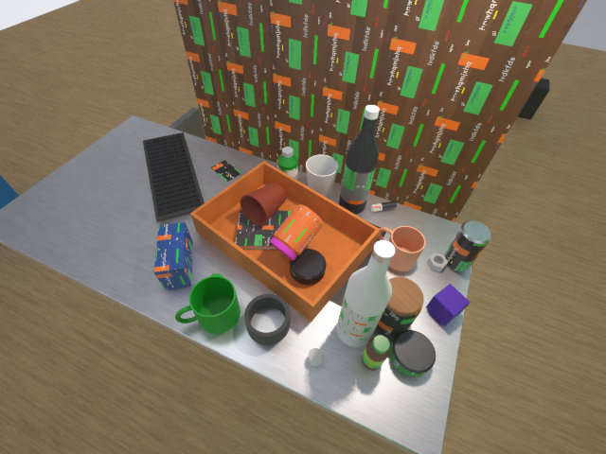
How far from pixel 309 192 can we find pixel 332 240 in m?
0.141

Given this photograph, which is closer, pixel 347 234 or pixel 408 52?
pixel 347 234

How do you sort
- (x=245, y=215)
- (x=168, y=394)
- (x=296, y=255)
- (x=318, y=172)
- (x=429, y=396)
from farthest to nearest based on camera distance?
(x=168, y=394) → (x=318, y=172) → (x=245, y=215) → (x=296, y=255) → (x=429, y=396)

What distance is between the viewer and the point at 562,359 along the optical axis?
1.599 metres

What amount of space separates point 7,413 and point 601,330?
2780 mm

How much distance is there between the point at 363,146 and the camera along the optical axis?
30.06 inches

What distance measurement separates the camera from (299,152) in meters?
1.456

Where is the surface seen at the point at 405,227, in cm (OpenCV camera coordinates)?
(24.6, 0.1, 80.1)

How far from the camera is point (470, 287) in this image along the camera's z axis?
183.4cm

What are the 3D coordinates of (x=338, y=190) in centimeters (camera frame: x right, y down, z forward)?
(10.4, -10.7, 98.2)

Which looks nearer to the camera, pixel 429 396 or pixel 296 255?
pixel 429 396

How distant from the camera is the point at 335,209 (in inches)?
33.45

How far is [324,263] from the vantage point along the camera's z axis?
77.6 centimetres

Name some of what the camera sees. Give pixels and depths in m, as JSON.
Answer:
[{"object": "mug", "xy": [213, 303], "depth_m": 0.743}, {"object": "bottle", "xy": [360, 165], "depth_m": 0.788}]

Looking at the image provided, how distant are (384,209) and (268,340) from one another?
0.480 metres

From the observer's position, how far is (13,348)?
155.8 cm

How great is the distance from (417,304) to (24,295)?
1994mm

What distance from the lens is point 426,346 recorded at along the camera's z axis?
2.179 feet
